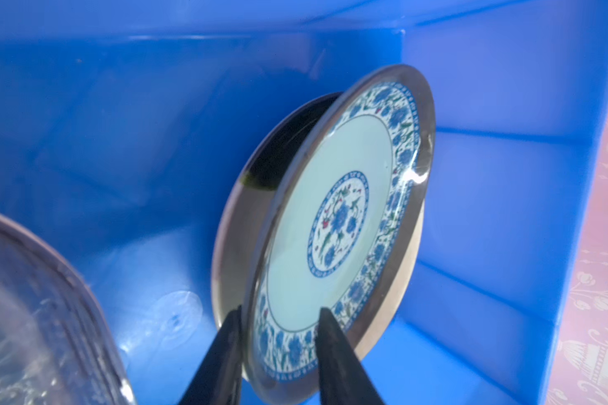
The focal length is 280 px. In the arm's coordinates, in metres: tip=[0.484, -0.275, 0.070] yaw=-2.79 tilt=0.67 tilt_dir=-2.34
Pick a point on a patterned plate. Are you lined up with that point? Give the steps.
Patterned plate: pixel (340, 229)
Spot straight below the gripper: (247, 285)
Offset right in the picture ≈ 0.062 m
Offset up in the picture ≈ 0.005 m
Picture right, in the arm's axes = (cos(yaw), sin(yaw)) = (cos(-2.79), sin(-2.79)) = (-0.939, -0.344)
Picture up, in the arm's axes = (-sin(yaw), cos(yaw)) = (0.344, -0.939)
Move = offset right × picture right + offset up × picture up = 0.062 × (-0.939, -0.344) + 0.005 × (0.344, -0.939) = (-0.056, -0.026) m
New position = tip + move = (0.484, -0.275) + (-0.056, -0.026) = (0.428, -0.301) m
Distance to move = √((-0.056)² + (-0.026)²) = 0.062 m
Lined up (within 0.02 m)? 0.062 ≥ 0.02, so no
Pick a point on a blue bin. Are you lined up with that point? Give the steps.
Blue bin: pixel (102, 55)
Spot straight below the gripper: (247, 285)
Offset right in the picture ≈ -0.040 m
Offset up in the picture ≈ 0.083 m
Picture right, in the arm's axes = (cos(yaw), sin(yaw)) = (cos(-2.79), sin(-2.79)) = (-0.939, -0.344)
Picture up, in the arm's axes = (-sin(yaw), cos(yaw)) = (0.344, -0.939)
Move = offset right × picture right + offset up × picture up = -0.040 × (-0.939, -0.344) + 0.083 × (0.344, -0.939) = (0.066, -0.064) m
New position = tip + move = (0.484, -0.275) + (0.066, -0.064) = (0.550, -0.339) m
Distance to move = √(0.066² + (-0.064)²) = 0.092 m
Lined up (within 0.02 m)? 0.092 ≥ 0.02, so no
